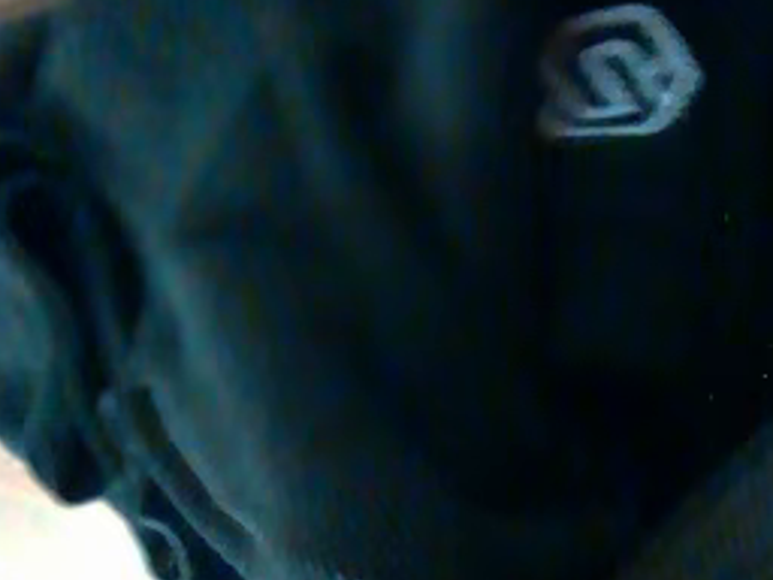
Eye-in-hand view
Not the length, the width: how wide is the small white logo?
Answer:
Approximately 0.9 inches
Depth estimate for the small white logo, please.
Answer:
Approximately 5.3 inches
